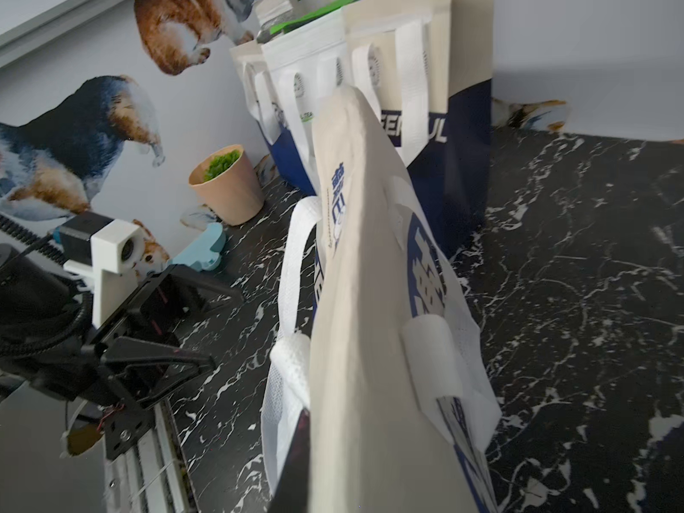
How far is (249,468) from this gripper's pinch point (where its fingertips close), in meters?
0.288

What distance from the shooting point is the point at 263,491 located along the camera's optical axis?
0.291 m

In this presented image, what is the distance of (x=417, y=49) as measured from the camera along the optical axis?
0.248 m

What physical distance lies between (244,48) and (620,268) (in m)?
0.617

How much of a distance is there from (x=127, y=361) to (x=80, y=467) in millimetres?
340

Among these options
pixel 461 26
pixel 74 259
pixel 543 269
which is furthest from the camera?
pixel 543 269

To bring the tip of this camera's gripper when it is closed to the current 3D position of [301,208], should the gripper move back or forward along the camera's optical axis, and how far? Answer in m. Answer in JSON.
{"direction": "forward", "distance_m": 0.044}

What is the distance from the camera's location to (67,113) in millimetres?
490

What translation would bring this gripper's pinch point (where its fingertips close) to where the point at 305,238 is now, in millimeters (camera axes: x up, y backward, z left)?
(60, -48, 12)

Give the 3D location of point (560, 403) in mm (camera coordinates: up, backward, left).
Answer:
(-121, -265, -190)

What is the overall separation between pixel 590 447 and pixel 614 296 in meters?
0.144

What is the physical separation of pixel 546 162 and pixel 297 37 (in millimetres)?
390

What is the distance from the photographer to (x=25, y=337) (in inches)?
8.67

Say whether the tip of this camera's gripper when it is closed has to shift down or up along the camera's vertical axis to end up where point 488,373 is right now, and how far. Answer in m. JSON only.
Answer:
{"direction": "down", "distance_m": 0.057}

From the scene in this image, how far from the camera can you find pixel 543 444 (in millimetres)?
251

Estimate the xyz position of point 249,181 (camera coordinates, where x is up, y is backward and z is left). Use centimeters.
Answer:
(14.8, -59.3, 19.8)

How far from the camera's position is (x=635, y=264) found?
12.61 inches

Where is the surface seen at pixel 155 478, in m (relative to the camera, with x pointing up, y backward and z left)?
(-0.054, -0.070, 0.048)

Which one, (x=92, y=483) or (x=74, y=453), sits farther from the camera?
(x=74, y=453)

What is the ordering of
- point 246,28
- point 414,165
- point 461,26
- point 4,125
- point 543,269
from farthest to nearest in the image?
point 246,28
point 4,125
point 543,269
point 414,165
point 461,26

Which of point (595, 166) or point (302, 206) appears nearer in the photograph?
point (302, 206)

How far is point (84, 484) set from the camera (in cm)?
35.4

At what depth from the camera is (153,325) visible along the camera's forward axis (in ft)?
0.814

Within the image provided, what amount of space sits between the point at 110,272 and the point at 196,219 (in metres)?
0.535

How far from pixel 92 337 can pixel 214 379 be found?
0.690 feet

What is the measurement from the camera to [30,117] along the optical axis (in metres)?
0.462

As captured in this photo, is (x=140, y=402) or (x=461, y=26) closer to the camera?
(x=140, y=402)
